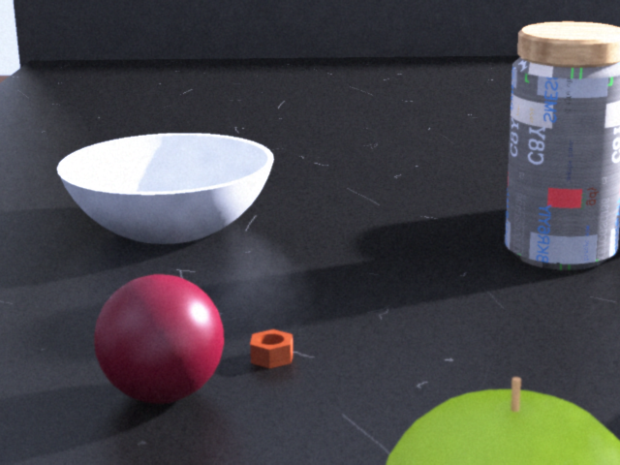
Figure out whether the bowl at column 167, row 173 or the ball at column 159, row 338 is nearer the camera. Reply in plain English.
The ball is the nearer one.

Pixel column 544, row 83 or pixel column 202, row 373: which one is farther away from the camera? Reply in plain English.
Pixel column 544, row 83 is more distant.

Camera distance of pixel column 604, row 198? Report lengths in inches. Reply in plain English.
25.0 inches.

How far is the bowl at column 167, row 173 away from the jar at column 567, row 143? Report lengths in inches. Reply in plain English.
Just about 11.1 inches.

Distance of the jar at column 567, row 143 from the lens? Report lengths in inches. Reply in plain English.
24.5 inches, roughly.

Give the depth of pixel column 10, row 286 relative to the camera. Report lengths in inches. Reply in plain English.
25.4 inches from the camera.

Of pixel column 126, row 208 and pixel column 63, row 402, is the latter farther from the camera?
No

the depth at pixel column 108, row 207? Report lengths in inches. Reply in plain English.
Looks like 26.4 inches.

